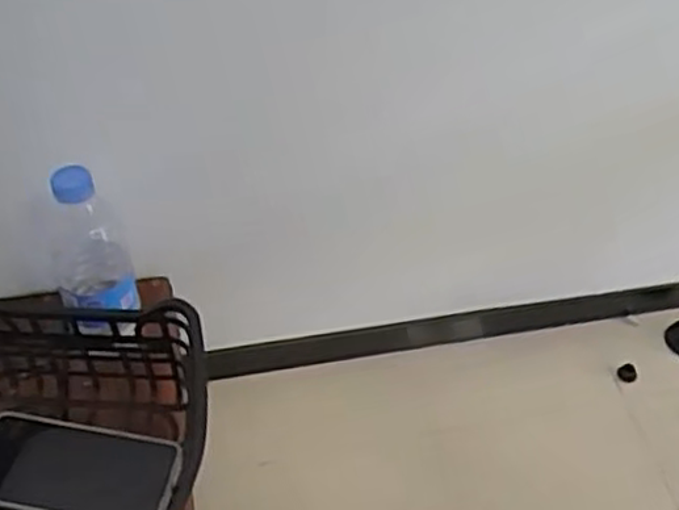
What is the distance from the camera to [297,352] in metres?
1.039

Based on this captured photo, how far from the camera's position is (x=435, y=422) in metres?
0.950

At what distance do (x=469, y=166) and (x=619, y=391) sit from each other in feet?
1.230

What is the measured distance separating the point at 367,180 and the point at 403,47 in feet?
0.633

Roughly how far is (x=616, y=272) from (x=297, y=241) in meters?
0.404

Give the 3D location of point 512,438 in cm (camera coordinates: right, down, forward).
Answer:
(18.8, 19.9, 94.8)

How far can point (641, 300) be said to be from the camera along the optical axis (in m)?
1.099

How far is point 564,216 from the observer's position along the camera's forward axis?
36.61 inches

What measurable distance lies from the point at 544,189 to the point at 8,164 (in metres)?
0.510

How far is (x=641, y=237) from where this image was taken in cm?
98.4

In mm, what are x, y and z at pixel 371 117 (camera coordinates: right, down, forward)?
(27, -117, 747)

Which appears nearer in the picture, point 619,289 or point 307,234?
point 307,234

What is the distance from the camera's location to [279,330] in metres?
1.000

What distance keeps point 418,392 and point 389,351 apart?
4.05 inches

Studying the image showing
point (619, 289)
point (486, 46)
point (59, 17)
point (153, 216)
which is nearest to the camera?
point (59, 17)

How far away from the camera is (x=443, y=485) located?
0.918 metres

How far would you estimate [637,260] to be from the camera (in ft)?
3.381

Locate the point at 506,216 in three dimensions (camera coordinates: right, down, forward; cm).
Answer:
(17.5, -4.1, 91.8)

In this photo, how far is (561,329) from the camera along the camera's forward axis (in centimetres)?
110.8

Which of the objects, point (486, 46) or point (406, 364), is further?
point (406, 364)

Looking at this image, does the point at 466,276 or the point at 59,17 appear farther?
the point at 466,276

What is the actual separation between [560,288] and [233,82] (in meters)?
0.536

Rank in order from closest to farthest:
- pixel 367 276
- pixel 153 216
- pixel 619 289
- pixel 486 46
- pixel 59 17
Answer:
1. pixel 59 17
2. pixel 486 46
3. pixel 153 216
4. pixel 367 276
5. pixel 619 289
